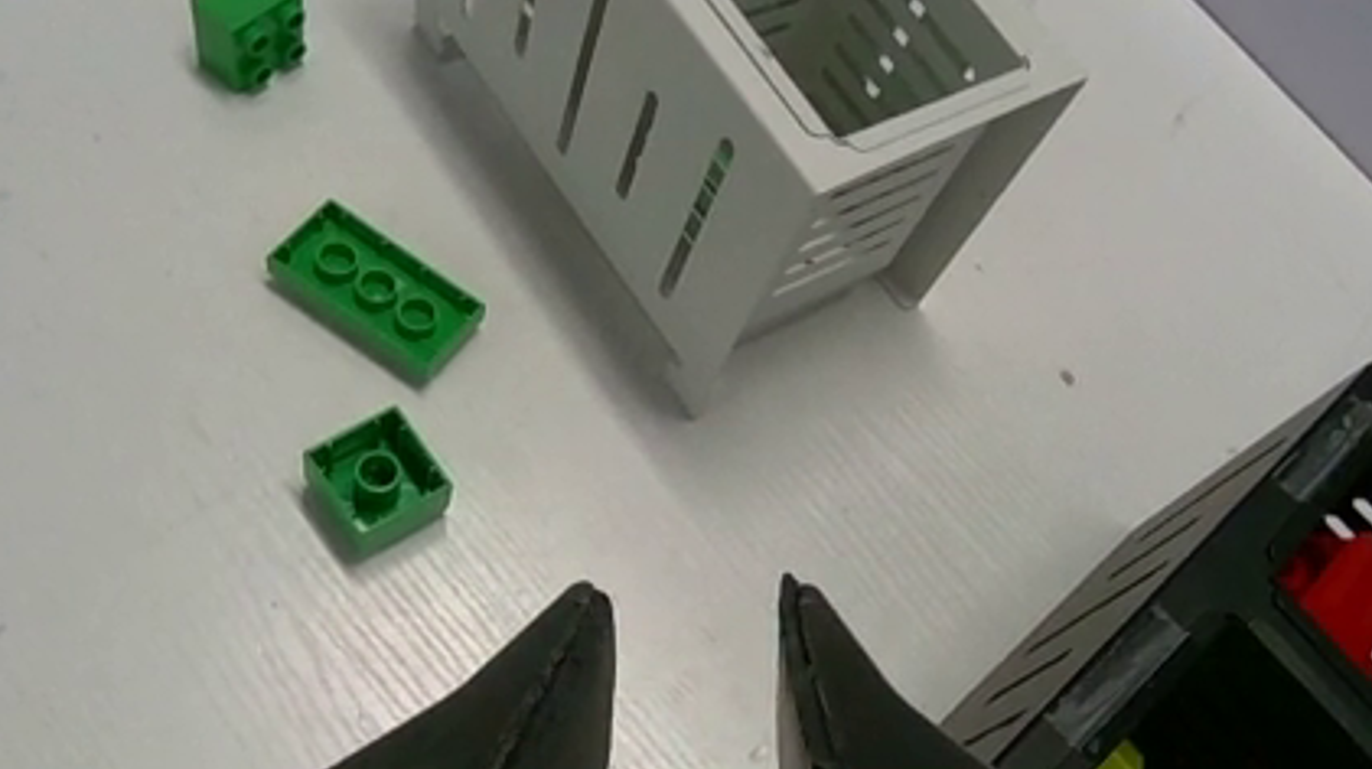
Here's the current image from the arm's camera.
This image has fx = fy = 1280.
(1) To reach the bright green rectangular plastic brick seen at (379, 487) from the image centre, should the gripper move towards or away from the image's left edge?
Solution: Towards
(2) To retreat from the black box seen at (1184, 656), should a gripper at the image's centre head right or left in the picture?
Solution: Left
